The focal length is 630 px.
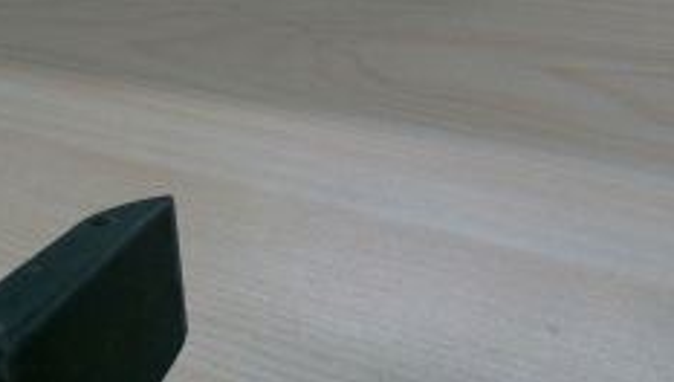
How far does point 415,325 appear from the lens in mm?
152

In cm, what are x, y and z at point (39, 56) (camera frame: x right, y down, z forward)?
(-12.2, -5.6, 27.5)

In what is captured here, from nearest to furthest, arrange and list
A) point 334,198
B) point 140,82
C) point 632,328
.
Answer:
point 632,328 < point 334,198 < point 140,82

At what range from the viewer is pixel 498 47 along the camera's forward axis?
217mm

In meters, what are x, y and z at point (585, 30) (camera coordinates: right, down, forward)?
(0.088, -0.057, 0.213)

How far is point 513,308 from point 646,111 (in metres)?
0.080

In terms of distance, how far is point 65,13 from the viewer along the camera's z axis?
0.975ft

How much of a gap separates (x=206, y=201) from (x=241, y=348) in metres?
0.054

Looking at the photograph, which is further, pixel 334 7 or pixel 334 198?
pixel 334 7

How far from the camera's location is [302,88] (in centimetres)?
22.6

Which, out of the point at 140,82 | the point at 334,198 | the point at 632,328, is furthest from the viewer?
the point at 140,82

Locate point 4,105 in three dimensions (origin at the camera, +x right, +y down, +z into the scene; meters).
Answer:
(-0.126, -0.033, 0.255)

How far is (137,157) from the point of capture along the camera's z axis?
0.218m

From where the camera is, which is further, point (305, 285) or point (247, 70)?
point (247, 70)

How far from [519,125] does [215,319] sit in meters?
0.104

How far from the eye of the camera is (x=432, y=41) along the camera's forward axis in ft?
0.749

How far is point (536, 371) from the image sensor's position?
0.450ft

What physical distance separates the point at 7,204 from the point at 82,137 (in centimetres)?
3.3

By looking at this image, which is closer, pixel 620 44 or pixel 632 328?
pixel 632 328

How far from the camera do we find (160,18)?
278mm

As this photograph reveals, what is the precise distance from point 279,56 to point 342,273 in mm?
106

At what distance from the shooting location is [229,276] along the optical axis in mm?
176

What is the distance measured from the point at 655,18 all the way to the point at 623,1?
1.6 cm
